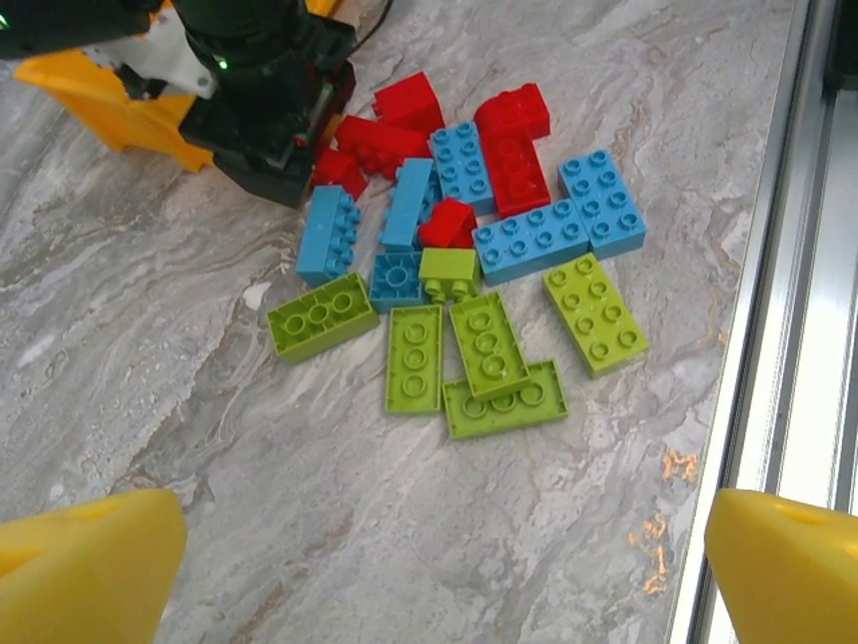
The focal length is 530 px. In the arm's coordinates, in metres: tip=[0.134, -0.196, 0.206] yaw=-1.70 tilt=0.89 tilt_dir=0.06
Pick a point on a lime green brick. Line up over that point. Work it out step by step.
Lime green brick: at (416, 341)
Going straight down, the gripper lands at: (533, 544)
Offset right in the picture ≈ -0.059 m
Offset up in the picture ≈ 0.110 m
Picture right, in the arm's axes = (cos(yaw), sin(yaw)) = (cos(-1.70), sin(-1.70)) = (-0.129, -0.992)
Picture up, in the arm's axes = (-sin(yaw), cos(yaw)) = (0.992, -0.129)
Move = offset right × picture right + offset up × picture up = -0.059 × (-0.129, -0.992) + 0.110 × (0.992, -0.129) = (0.117, 0.044) m
New position = tip + move = (0.134, -0.196) + (0.117, 0.044) = (0.251, -0.152) m
Length of the move = √(0.117² + 0.044²) = 0.125 m
Lined up to begin with (within 0.02 m)? 0.125 ≥ 0.02, so no
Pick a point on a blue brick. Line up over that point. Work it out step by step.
Blue brick: at (591, 181)
Going straight down, the gripper lands at: (533, 544)
Offset right in the picture ≈ 0.053 m
Offset up in the picture ≈ 0.200 m
Picture right, in the arm's axes = (cos(yaw), sin(yaw)) = (cos(-1.70), sin(-1.70)) = (-0.129, -0.992)
Picture up, in the arm's axes = (-sin(yaw), cos(yaw)) = (0.992, -0.129)
Move = offset right × picture right + offset up × picture up = 0.053 × (-0.129, -0.992) + 0.200 × (0.992, -0.129) = (0.192, -0.078) m
New position = tip + move = (0.134, -0.196) + (0.192, -0.078) = (0.326, -0.274) m
Length of the move = √(0.192² + (-0.078)²) = 0.207 m
Lined up to begin with (within 0.02 m)? 0.207 ≥ 0.02, so no
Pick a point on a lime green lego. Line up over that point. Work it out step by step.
Lime green lego: at (606, 334)
Going straight down, the gripper lands at: (533, 544)
Offset right in the picture ≈ 0.048 m
Offset up in the picture ≈ 0.102 m
Picture right, in the arm's axes = (cos(yaw), sin(yaw)) = (cos(-1.70), sin(-1.70)) = (-0.129, -0.992)
Picture up, in the arm's axes = (-sin(yaw), cos(yaw)) = (0.992, -0.129)
Move = offset right × picture right + offset up × picture up = 0.048 × (-0.129, -0.992) + 0.102 × (0.992, -0.129) = (0.095, -0.061) m
New position = tip + move = (0.134, -0.196) + (0.095, -0.061) = (0.229, -0.257) m
Length of the move = √(0.095² + (-0.061)²) = 0.113 m
Lined up to begin with (within 0.02 m)? 0.113 ≥ 0.02, so no
